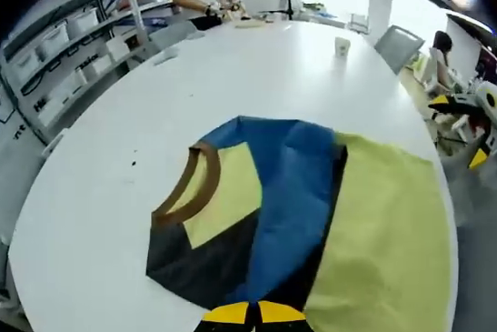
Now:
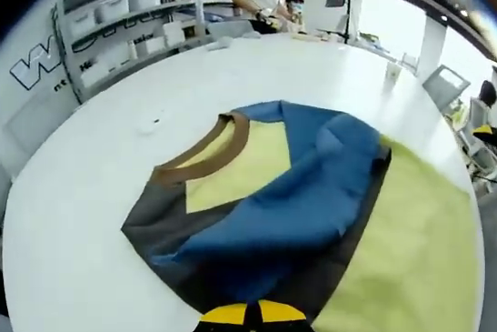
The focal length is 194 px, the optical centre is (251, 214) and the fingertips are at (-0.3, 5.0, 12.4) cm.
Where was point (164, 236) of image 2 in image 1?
[183, 272]
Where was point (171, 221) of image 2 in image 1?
[183, 258]
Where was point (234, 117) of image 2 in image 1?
[203, 149]
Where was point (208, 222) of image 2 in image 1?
[212, 252]
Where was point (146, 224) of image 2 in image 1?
[165, 265]
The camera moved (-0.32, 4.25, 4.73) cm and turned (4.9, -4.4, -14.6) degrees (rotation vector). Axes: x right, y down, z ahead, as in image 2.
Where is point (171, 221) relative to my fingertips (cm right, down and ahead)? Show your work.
Match in image 1: (183, 258)
Lens distortion: small
With the camera's turn undone = (183, 258) rotated by (-4.9, 4.4, 14.6) degrees = (187, 258)
Parallax in y = 258 - 221 = 37 px
Pixels from centre = 258 - 214 = 44 px
Depth = (focal length * move down - pixels from centre * move ahead) / parallax = (194 * 4.25 - 44 * 4.73) / 37 = (824.5 - 208.12) / 37 = 616.38 / 37 = 16.7 cm
Right of the camera ~ -7.3 cm
Down from the camera ~ 0.6 cm
From the fingertips = (right, down, depth) - fingertips = (-7.3, 0.6, 16.7) - (-0.3, 5.0, 12.4) = (-7.0, -4.4, 4.3) cm
Between the fingers? no
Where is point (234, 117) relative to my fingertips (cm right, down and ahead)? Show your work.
Match in image 1: (203, 149)
Lens distortion: too large to triangulate
Estimated depth ~ 23.1 cm
Right of the camera ~ -2.2 cm
Down from the camera ~ -12.7 cm
From the fingertips = (right, down, depth) - fingertips = (-2.2, -12.7, 23.1) - (-0.3, 5.0, 12.4) = (-1.9, -17.7, 10.7) cm
Between the fingers? no
